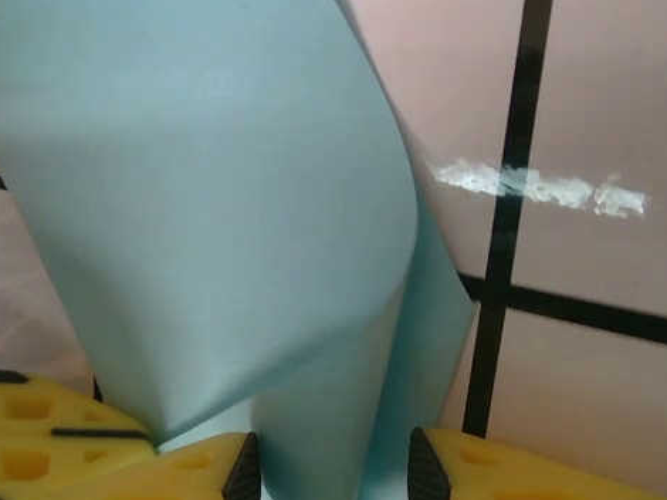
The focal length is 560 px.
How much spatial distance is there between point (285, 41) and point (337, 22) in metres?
0.011

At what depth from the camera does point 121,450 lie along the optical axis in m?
0.124

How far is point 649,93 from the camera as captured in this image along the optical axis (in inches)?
2.87

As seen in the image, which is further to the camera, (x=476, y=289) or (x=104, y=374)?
(x=104, y=374)

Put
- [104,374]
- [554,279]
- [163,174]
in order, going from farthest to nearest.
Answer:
[104,374] > [163,174] > [554,279]

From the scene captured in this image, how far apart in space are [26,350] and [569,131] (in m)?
0.160

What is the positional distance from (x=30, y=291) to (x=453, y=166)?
13.2 cm

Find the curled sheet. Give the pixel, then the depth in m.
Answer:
(196, 191), 0.118 m

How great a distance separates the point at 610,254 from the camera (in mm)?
78

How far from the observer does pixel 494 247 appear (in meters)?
0.086

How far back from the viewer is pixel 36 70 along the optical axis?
14.4cm

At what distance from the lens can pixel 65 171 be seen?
14.2 cm

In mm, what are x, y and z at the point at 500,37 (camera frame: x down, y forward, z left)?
(-31, 82, -24)

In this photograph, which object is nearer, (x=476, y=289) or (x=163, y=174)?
(x=476, y=289)

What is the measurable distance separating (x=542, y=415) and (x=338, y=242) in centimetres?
4.4

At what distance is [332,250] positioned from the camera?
10.2cm

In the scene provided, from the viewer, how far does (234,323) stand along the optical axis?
116mm

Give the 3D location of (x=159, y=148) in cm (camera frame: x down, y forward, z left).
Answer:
(-2.2, 12.2, 3.8)
